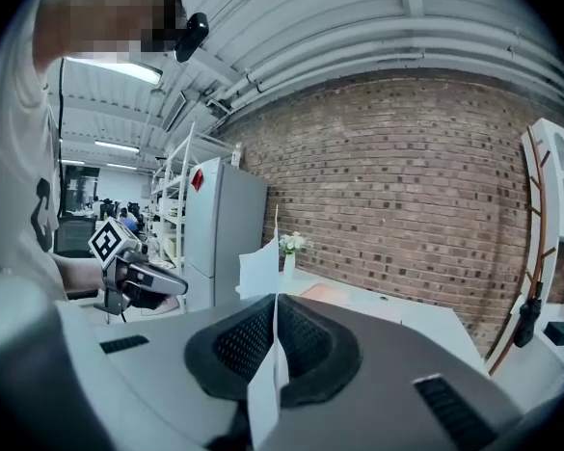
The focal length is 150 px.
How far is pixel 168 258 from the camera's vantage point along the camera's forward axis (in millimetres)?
1915

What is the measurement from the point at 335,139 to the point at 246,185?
0.828m

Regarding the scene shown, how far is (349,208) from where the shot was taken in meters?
0.993

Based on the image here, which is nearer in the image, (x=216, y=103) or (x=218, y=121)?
(x=216, y=103)

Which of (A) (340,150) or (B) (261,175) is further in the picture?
(B) (261,175)

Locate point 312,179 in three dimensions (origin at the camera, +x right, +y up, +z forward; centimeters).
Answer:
(25.8, 38.2, 117.2)

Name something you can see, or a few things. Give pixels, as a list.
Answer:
- sheet (255,271)

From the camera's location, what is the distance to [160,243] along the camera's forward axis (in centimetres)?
186.6

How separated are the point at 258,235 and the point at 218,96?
1850 millimetres

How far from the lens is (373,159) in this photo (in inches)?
34.92

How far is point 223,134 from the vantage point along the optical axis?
2.116 m

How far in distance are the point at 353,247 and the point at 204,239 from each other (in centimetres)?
107.1

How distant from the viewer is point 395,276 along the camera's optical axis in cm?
79.0

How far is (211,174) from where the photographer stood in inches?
37.50

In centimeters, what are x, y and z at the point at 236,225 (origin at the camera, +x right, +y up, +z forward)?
(-35.6, -0.4, 111.6)

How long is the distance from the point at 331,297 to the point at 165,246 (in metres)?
1.984

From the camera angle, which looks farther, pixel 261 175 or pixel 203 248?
pixel 261 175

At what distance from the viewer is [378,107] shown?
0.829 meters
